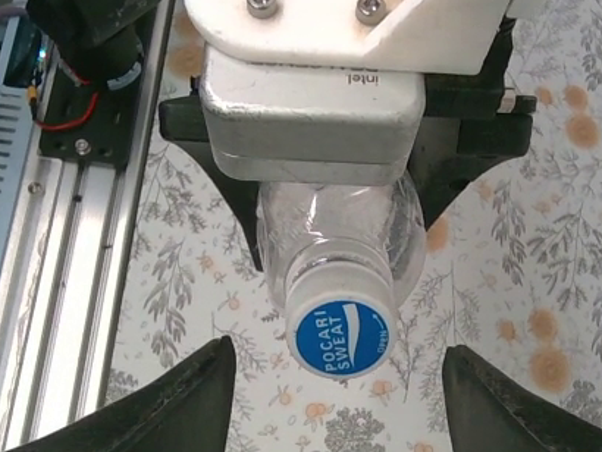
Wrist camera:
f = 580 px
how far forward must the claw go to be level with the aluminium rail at column 34, row 226
Measure in centimeters. Reply in plain English.
Answer:
About 25.2 cm, forward only.
How far is the blue cap at column 342, row 329 beyond where the jaws currently end, along the gripper axis? Measure in centimeters. Reply in plain English.
Answer:
Looks like 0.6 cm.
how far left or right do the fingers have to go to be in line with the aluminium rail at column 34, row 226
Measure in centimeters. Reply in plain English.
Answer:
From here, 25.1 cm to the left.
